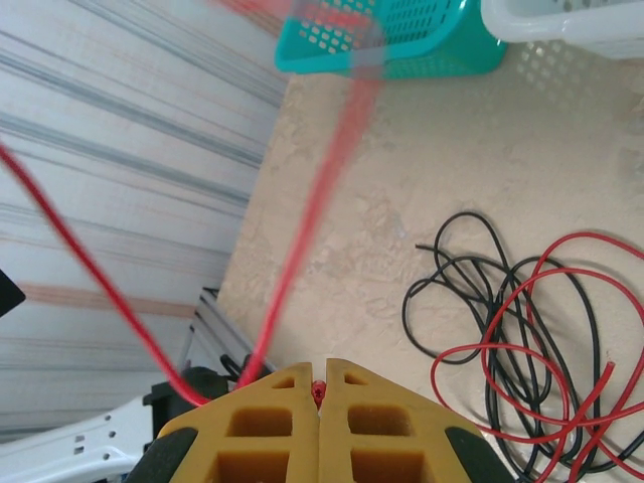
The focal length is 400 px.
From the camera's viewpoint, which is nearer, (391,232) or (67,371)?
(391,232)

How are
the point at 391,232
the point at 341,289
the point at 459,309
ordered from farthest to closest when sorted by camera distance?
the point at 341,289
the point at 391,232
the point at 459,309

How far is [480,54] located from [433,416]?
33.0 centimetres

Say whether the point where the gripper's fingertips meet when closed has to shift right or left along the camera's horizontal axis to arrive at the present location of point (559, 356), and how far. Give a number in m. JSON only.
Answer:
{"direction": "right", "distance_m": 0.158}

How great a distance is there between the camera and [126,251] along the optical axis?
24.98 inches

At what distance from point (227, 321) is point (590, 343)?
1.629ft

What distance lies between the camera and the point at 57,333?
60.7 centimetres

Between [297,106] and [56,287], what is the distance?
455 mm

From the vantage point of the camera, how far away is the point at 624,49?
256 mm

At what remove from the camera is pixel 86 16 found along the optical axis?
0.529m

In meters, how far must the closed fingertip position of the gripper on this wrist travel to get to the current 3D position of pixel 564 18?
0.225

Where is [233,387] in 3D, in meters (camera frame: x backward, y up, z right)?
(-0.487, -0.183, -0.106)

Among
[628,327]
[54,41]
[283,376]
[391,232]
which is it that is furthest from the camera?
[54,41]

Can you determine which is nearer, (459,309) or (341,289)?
(459,309)

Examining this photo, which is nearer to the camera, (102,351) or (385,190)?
(385,190)

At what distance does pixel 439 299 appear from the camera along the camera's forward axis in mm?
347

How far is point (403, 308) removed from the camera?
36.7cm

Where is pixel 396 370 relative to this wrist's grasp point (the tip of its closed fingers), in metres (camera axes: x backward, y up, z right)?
(-0.271, -0.088, 0.071)

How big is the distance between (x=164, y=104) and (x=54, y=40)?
152mm

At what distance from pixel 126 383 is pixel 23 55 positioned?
0.526 m

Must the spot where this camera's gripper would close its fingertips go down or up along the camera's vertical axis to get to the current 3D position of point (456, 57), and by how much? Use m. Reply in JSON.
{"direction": "up", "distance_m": 0.177}

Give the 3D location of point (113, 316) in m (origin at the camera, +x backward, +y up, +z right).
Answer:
(-0.649, -0.128, -0.340)

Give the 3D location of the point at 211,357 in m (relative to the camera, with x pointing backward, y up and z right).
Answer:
(-0.644, -0.193, -0.176)

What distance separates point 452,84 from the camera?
38.6 centimetres

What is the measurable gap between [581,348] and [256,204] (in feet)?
1.604

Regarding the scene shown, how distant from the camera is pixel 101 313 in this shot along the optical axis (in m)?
0.637

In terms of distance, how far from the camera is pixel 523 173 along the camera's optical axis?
1.027ft
